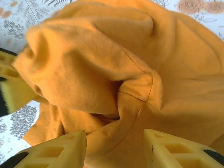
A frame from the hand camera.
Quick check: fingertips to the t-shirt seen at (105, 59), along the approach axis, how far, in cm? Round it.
About 2 cm along the axis.
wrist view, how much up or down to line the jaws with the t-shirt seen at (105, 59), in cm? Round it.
Roughly 5 cm up.
